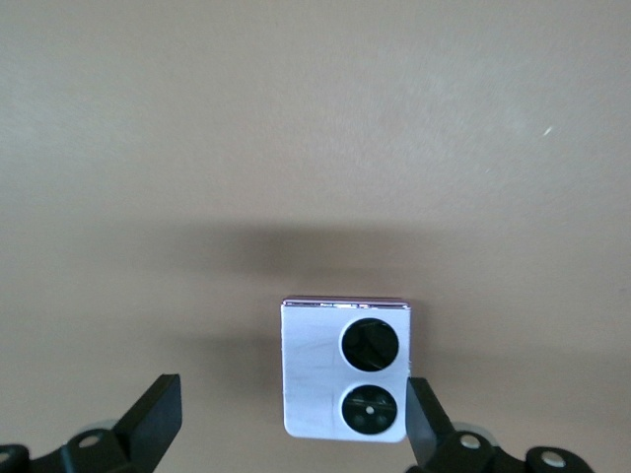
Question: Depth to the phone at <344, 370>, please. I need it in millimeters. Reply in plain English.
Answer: Its depth is about 216 millimetres.

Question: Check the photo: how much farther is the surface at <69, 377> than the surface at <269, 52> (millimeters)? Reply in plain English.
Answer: Around 45 millimetres deeper.

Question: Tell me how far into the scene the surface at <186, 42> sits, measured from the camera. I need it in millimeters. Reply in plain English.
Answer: Close to 214 millimetres.

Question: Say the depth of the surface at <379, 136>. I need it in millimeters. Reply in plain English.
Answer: Somewhere near 211 millimetres.

